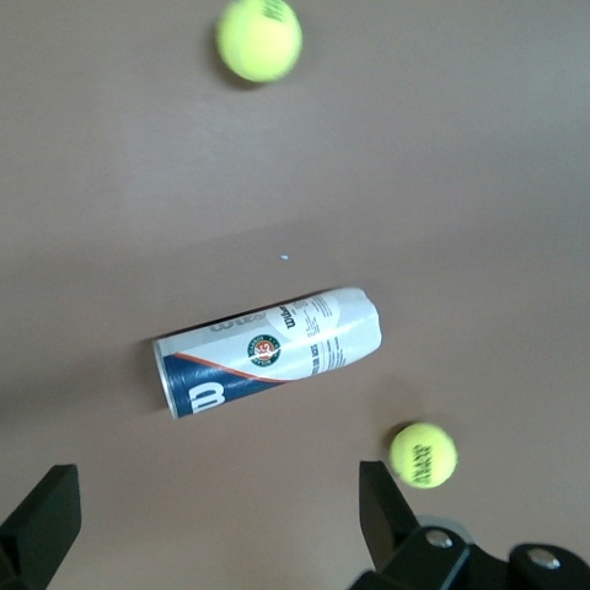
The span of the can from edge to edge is 70 millimetres.
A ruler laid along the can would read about 210 millimetres.
